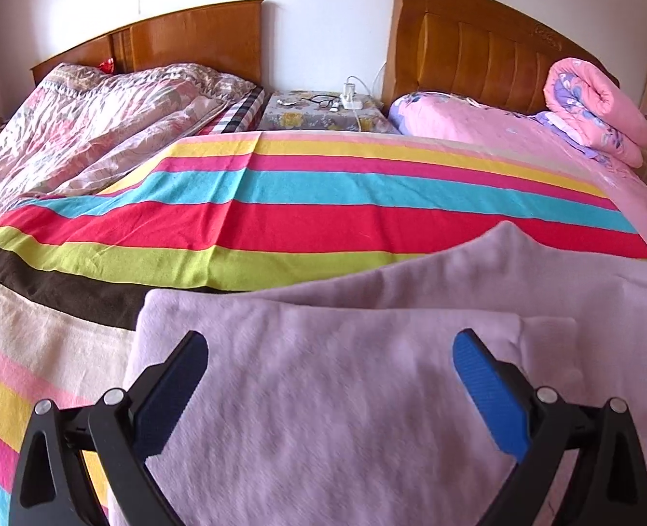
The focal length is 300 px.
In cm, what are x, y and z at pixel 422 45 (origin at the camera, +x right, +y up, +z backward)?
(44.3, 97.8, -102.3)

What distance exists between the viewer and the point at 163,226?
0.835ft

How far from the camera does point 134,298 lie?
7.71 inches

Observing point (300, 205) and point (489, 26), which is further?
point (489, 26)

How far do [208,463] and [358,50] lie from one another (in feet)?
5.099

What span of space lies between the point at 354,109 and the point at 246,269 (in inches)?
43.66

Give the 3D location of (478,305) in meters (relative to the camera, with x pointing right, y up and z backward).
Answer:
(0.113, -0.032, -0.196)

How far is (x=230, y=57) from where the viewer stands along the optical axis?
1.115m

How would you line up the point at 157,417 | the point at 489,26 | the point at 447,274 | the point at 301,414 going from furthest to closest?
the point at 489,26 > the point at 447,274 > the point at 301,414 > the point at 157,417

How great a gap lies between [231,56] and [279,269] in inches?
54.25

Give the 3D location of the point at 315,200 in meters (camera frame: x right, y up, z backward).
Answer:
(-0.008, 0.062, -0.292)

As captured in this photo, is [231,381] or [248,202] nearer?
[231,381]

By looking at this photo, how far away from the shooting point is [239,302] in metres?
0.160

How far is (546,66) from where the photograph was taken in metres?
1.000

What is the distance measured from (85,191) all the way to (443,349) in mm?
759

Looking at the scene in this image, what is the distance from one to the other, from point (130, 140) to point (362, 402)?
0.920m

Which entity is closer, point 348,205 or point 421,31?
point 348,205

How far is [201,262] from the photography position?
223 mm

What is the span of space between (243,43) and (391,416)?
1.498m

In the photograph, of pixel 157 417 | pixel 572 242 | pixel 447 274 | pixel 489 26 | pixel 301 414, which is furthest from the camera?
pixel 489 26

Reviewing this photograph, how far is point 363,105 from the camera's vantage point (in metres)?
1.144

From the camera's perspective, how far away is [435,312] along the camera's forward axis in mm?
161

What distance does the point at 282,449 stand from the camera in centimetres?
12.0
